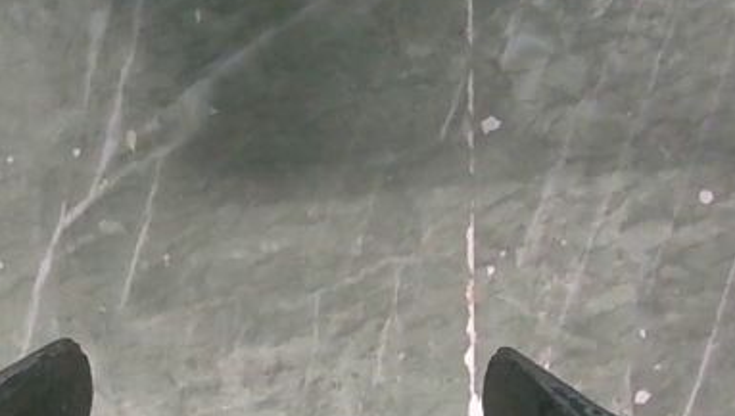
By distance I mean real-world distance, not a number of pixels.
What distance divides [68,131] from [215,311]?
0.281 ft

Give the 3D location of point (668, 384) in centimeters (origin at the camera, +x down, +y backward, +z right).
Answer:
(8.1, -37.9, 13.6)

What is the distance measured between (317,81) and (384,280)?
0.273 ft

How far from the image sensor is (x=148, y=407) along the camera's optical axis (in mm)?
304

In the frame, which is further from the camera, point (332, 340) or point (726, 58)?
point (726, 58)

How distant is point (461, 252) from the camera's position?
0.345 m

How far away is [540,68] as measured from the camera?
1.167ft

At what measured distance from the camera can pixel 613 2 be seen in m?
0.367

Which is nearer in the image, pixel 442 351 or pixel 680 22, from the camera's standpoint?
pixel 442 351

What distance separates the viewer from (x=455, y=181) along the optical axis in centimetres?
34.4

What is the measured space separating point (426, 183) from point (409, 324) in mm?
58

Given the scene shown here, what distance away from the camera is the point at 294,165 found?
32.1 centimetres

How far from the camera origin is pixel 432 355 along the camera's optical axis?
341 mm

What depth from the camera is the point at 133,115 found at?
30.2 centimetres

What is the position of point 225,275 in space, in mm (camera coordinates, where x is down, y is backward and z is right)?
(26, -313, -54)

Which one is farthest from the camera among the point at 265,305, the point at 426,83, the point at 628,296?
the point at 628,296

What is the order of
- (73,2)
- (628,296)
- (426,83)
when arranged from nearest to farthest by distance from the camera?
(73,2) → (426,83) → (628,296)

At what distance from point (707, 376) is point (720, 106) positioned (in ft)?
0.405

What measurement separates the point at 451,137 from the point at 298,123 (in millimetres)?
65

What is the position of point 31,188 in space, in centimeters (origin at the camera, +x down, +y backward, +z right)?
(-0.7, -29.0, -12.0)

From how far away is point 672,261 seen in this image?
37.9 centimetres

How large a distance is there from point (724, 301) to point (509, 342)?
0.111 meters

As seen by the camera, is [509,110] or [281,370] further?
[509,110]
